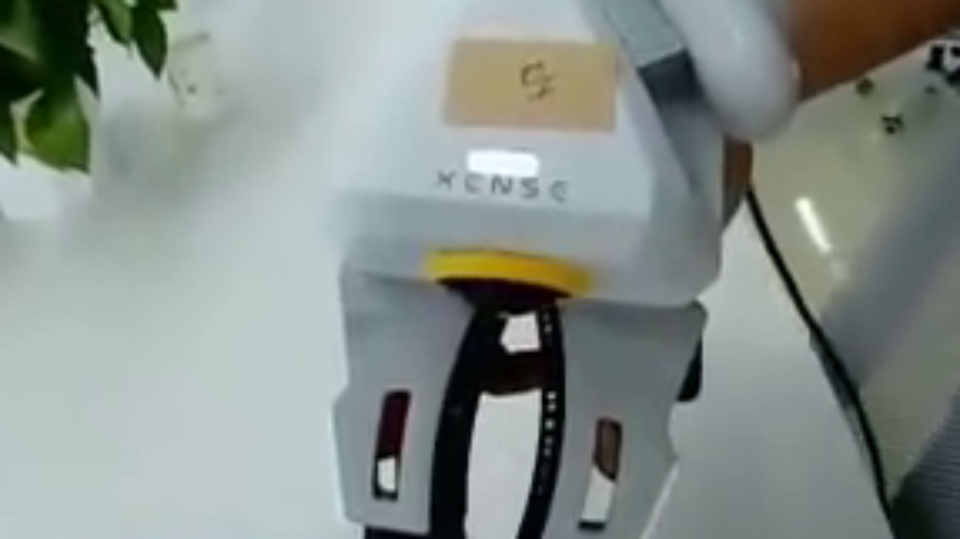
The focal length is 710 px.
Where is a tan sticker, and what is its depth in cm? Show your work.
Position in the image: (506, 78)
Opposite edges: (449, 85), (613, 85)
Size in the image = 613 - 449 = 164 px
True size: about 2.5 cm
Distance from the camera = focal length * true size / size in the image = 710 * 2.5 / 164 = 10.8 cm
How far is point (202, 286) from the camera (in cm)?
49.0
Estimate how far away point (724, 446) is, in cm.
32.0
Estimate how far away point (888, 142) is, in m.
1.915
